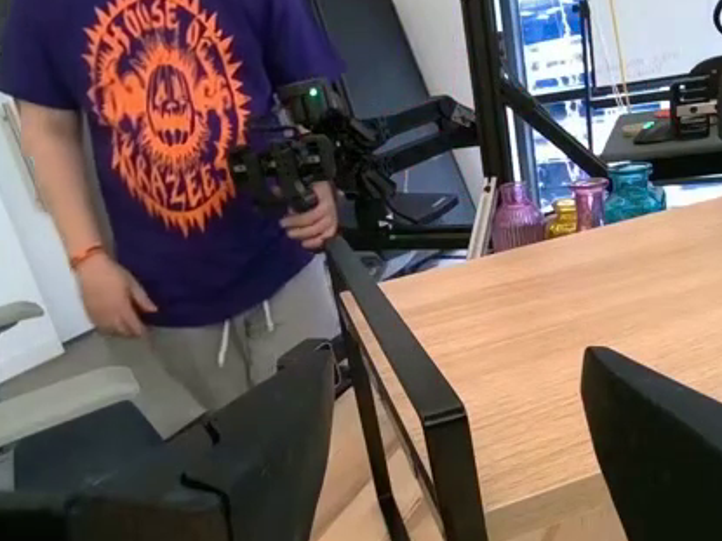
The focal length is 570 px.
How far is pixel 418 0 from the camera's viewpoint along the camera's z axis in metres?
3.406

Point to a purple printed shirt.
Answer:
[190,127]

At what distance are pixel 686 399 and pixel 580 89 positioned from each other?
12.042ft

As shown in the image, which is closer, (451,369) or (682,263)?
(451,369)

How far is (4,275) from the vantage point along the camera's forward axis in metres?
2.849

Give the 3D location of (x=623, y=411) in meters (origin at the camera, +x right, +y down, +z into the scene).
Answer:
(0.041, 0.022, 0.085)

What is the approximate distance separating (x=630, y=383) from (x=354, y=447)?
1.192ft

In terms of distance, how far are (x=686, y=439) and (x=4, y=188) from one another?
3.423 metres

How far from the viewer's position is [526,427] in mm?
169

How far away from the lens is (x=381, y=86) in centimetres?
329.1

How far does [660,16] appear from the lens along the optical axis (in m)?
2.930

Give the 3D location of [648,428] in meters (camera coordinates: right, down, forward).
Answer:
(0.041, 0.023, 0.077)

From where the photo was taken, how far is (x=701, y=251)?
266 millimetres

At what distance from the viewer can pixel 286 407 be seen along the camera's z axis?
79 mm

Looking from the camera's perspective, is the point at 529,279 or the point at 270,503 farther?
the point at 529,279

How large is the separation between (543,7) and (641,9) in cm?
56.4

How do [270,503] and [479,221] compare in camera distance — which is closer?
[270,503]

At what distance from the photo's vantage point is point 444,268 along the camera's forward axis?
0.328 m
